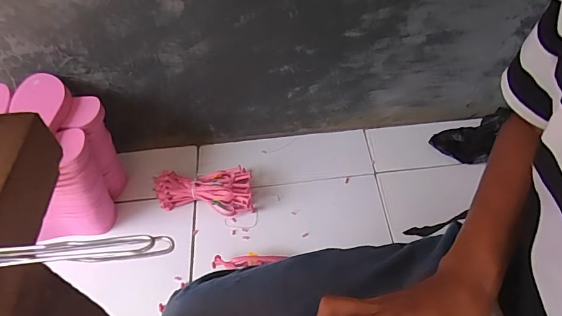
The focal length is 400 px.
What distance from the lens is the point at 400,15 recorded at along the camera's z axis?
696 millimetres

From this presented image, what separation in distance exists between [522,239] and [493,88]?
1.853ft

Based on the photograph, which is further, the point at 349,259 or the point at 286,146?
the point at 286,146

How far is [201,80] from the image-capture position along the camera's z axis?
792 mm

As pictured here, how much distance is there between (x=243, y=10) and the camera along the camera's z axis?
2.219ft

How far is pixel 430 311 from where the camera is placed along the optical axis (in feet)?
0.970

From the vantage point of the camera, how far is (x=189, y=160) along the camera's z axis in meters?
0.932

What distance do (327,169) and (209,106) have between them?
289mm

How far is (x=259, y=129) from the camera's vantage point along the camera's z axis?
0.911 meters

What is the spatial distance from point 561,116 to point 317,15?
0.489 metres

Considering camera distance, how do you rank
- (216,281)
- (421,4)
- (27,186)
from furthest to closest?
(421,4) > (216,281) > (27,186)

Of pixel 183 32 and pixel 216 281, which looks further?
pixel 183 32

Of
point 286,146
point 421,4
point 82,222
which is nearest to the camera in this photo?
point 421,4

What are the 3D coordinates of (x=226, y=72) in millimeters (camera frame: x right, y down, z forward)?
(-109, -170, 783)

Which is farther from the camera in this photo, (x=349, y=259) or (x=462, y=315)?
(x=349, y=259)

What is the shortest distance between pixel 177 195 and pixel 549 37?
690mm

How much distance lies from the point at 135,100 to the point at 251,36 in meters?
0.285

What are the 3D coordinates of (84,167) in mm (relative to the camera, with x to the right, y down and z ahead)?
(-341, 16, 685)

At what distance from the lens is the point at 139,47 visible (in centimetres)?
73.0

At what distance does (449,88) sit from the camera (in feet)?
2.727

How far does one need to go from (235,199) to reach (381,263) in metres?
0.407

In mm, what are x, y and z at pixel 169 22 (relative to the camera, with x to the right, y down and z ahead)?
(-194, -236, 690)

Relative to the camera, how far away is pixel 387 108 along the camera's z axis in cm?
87.4
